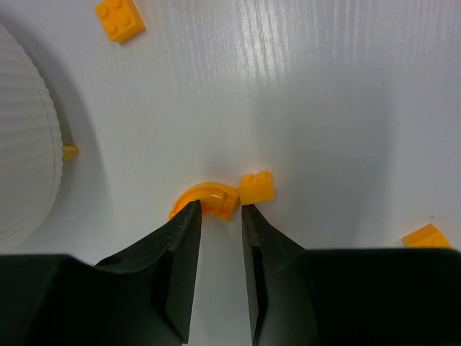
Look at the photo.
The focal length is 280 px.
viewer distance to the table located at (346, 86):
5 in
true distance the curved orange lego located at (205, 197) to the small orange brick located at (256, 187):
1 in
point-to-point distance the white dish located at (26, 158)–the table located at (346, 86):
6 in
